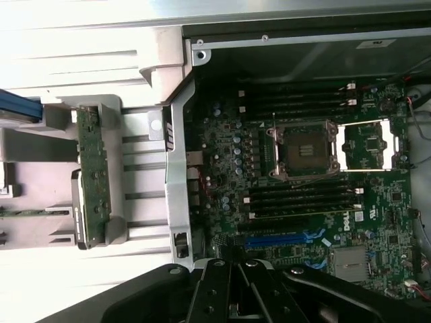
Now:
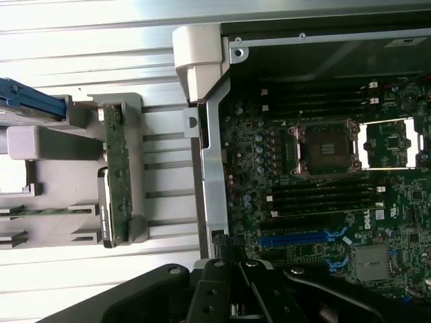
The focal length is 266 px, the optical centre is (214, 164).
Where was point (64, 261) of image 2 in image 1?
[43, 262]
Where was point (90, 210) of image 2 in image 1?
[68, 212]
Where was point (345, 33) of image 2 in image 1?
[308, 35]
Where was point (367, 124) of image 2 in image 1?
[345, 126]
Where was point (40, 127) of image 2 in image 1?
[7, 129]
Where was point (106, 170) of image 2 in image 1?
[79, 172]
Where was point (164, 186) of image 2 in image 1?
[143, 188]
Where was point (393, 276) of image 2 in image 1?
[372, 277]
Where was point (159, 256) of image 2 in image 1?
[137, 257]
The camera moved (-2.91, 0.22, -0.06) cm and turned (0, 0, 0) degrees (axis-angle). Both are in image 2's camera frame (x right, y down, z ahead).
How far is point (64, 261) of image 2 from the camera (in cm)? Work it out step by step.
In image 1: (43, 262)
Lens distortion: small
Without the rotation = (43, 262) rotated by (0, 0, 0) degrees = (43, 262)
Parallax in x = 43 - 64 = -21 px
Pixels from centre = 43 - 214 = -171 px
Depth = (focal length * move right - pixels from centre * move ahead) / parallax = (266 * (-2.91) - (-171) * (-0.06)) / (-21) = (-774.06 - 10.26) / (-21) = -784.32 / (-21) = 37.3 cm
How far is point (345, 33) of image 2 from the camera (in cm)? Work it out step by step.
In image 1: (308, 35)
Lens distortion: small
Without the rotation = (308, 35) rotated by (0, 0, 0) degrees = (308, 35)
Parallax in x = 308 - 345 = -37 px
Pixels from centre = 308 - 214 = 94 px
Depth = (focal length * move right - pixels from centre * move ahead) / parallax = (266 * (-2.91) - 94 * (-0.06)) / (-37) = (-774.06 - (-5.64)) / (-37) = -768.42 / (-37) = 20.8 cm
